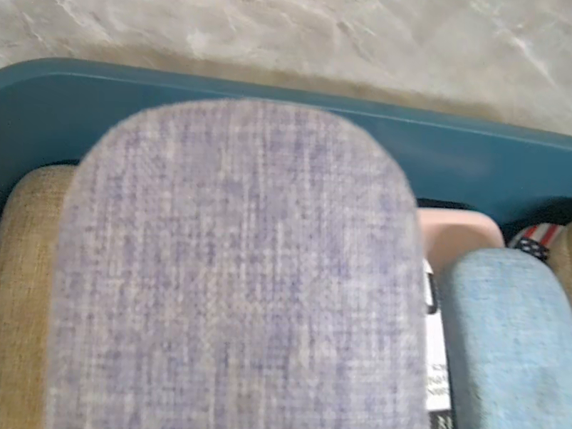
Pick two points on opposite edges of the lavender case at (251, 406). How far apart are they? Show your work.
True size ≈ 5.4 cm
Endpoints: (45, 403), (423, 409)
Apparent size = √((423 - 45)² + (409 - 403)²) = 378 px
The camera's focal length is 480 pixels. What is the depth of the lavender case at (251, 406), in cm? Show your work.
Depth = focal length · true size / apparent size = 480 · 5.4 / 378 = 6.9 cm
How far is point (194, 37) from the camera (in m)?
0.291
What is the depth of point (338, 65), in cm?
30.3
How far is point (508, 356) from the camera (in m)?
0.196
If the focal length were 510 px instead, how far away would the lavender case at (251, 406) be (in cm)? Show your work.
Depth = focal length · true size / apparent size = 510 · 5.4 / 378 = 7.3 cm
